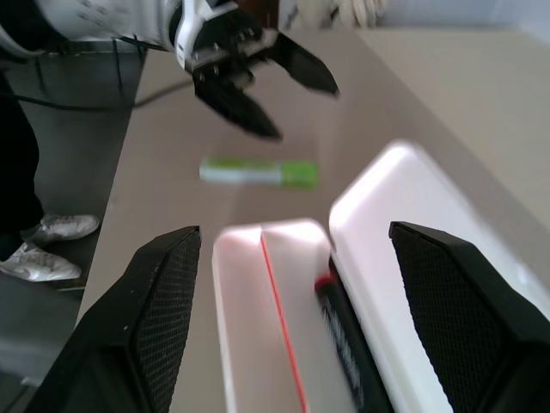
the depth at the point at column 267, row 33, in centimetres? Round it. Approx. 27 centimetres.
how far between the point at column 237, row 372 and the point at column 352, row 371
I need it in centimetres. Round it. Approx. 7 centimetres.
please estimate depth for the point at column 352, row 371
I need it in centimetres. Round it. Approx. 20 centimetres.
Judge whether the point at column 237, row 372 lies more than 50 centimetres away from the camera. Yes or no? No.
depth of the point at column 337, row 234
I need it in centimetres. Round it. Approx. 25 centimetres.
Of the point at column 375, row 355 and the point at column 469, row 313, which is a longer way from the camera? The point at column 375, row 355.
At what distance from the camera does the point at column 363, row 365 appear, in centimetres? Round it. Approx. 20 centimetres.
